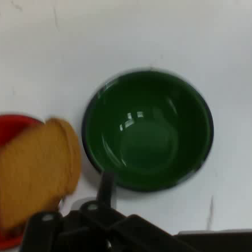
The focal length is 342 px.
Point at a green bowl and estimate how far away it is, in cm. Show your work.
Position in the image: (148, 129)
Edge pixels: (95, 94), (201, 167)
Apparent size = √((201 - 95)² + (167 - 94)²) = 129 px
Actual size ≈ 15.4 cm
Depth = focal length · actual size / apparent size = 342 · 15.4 / 129 = 40.8 cm
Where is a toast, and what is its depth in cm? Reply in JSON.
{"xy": [36, 170], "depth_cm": 39.3}
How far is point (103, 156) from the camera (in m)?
0.409
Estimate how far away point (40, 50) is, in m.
0.513
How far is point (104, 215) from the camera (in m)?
0.130
